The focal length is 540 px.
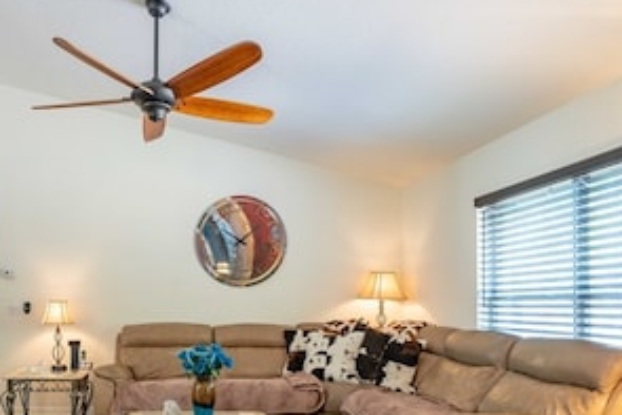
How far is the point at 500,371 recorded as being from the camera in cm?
372

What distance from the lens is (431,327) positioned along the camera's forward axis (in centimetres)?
484

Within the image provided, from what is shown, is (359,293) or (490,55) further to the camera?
(359,293)

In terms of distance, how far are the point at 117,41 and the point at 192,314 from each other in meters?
2.71

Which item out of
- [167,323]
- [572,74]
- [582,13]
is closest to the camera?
[582,13]

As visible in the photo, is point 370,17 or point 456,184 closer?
point 370,17

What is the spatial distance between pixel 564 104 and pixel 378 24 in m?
1.46

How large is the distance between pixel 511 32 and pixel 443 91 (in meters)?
0.78

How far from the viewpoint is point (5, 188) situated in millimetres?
4981

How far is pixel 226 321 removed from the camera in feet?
17.8

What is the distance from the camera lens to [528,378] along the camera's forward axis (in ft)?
11.4

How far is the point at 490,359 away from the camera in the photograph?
3.85 m

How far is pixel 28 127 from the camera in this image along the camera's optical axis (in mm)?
5123

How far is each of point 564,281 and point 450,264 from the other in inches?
53.0

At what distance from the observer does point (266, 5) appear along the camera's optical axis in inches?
122

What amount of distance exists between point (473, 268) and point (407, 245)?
1.21 meters

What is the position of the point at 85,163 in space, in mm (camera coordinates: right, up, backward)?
(-2272, 448, -5234)

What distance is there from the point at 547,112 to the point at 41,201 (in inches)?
168

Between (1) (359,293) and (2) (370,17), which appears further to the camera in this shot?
(1) (359,293)

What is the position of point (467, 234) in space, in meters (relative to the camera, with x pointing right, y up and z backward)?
(1.23, -0.28, -5.01)

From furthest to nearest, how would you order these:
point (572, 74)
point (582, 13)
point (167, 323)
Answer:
1. point (167, 323)
2. point (572, 74)
3. point (582, 13)

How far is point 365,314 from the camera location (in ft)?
19.2

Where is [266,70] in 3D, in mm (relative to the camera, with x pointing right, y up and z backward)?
(-340, 873, -3823)
